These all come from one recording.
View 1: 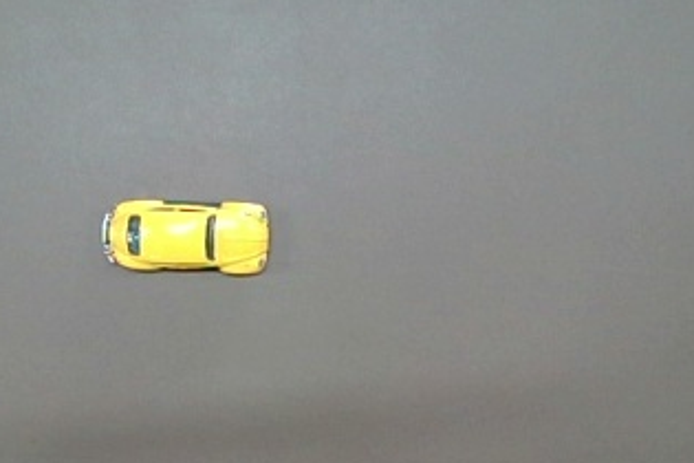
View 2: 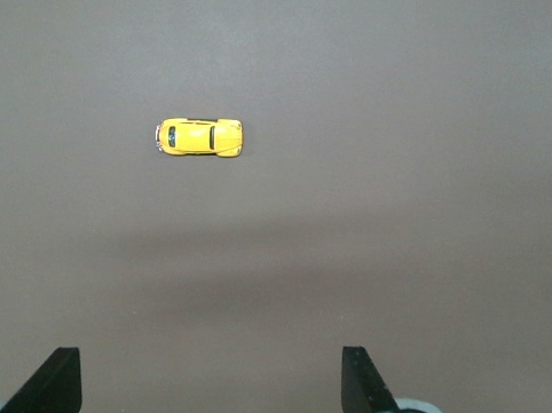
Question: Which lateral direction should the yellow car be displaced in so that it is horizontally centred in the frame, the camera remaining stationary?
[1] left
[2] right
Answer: [2]

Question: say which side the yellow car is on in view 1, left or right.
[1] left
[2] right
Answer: [1]

